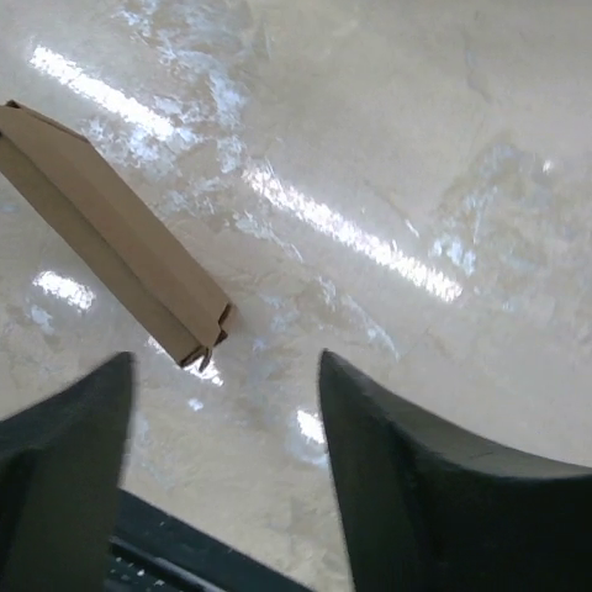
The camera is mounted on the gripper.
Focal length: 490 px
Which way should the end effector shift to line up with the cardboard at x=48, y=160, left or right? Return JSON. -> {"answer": "left"}
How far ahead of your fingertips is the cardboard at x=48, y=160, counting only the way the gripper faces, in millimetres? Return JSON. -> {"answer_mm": 88}
